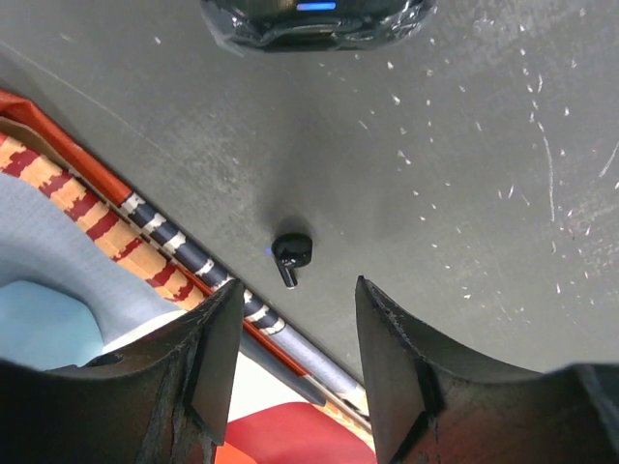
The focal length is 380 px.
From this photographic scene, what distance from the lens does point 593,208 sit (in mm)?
151

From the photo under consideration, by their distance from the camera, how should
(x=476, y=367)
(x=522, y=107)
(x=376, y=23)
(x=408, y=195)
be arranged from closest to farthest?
(x=476, y=367), (x=376, y=23), (x=522, y=107), (x=408, y=195)

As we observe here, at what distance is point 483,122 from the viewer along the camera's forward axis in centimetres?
13.5

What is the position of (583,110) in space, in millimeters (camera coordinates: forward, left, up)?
(130, -96, 43)

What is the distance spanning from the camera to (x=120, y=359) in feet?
0.244

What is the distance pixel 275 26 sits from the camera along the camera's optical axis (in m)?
0.100

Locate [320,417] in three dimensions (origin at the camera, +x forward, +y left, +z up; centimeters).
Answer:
(23.6, -0.7, -11.4)

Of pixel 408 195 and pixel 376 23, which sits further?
pixel 408 195

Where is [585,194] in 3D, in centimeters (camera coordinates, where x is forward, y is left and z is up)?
(14.8, -10.9, 1.6)

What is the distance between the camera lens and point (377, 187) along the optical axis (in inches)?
5.96

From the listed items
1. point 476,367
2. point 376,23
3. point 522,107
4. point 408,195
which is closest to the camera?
point 476,367

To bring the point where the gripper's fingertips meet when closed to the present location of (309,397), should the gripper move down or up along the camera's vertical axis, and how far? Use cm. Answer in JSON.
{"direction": "down", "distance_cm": 7.3}

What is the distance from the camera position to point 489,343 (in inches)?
7.88

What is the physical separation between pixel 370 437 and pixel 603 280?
0.160 metres

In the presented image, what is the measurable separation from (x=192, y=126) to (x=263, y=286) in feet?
0.268

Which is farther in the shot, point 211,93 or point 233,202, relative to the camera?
point 233,202

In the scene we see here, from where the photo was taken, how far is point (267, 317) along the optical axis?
0.623 ft

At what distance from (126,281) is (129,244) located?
31mm

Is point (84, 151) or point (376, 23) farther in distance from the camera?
point (84, 151)

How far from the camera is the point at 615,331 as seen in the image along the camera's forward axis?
7.48 inches

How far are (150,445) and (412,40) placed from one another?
0.129 m

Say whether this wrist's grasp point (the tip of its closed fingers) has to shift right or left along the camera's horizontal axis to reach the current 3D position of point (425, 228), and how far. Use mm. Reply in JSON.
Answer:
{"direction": "right", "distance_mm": 53}

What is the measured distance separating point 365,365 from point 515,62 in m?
0.110

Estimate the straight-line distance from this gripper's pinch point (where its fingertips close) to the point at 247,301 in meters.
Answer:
0.045

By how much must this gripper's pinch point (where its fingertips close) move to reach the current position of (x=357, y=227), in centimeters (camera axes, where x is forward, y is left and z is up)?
(1.4, -2.4, 2.3)

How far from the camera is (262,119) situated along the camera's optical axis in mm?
138

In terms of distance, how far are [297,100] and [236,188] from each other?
0.044 m
